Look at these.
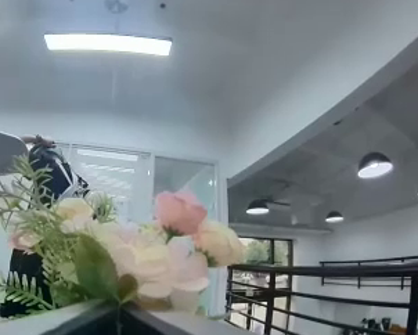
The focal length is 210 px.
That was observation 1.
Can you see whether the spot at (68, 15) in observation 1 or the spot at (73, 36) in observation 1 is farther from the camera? The spot at (68, 15) in observation 1
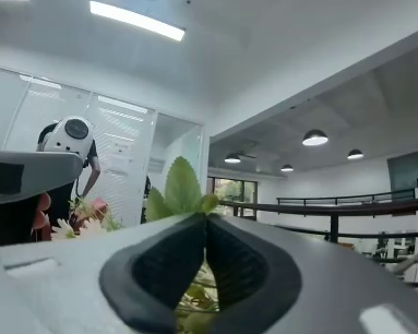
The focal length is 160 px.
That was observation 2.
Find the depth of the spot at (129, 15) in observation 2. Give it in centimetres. 126cm
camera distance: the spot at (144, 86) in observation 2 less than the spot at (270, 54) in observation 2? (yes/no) No
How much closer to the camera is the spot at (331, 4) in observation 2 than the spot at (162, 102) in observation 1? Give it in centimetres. 221cm
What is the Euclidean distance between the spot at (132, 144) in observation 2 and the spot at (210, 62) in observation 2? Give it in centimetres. 223cm
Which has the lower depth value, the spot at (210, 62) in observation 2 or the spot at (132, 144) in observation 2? The spot at (132, 144) in observation 2
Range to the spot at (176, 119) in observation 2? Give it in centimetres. 287cm
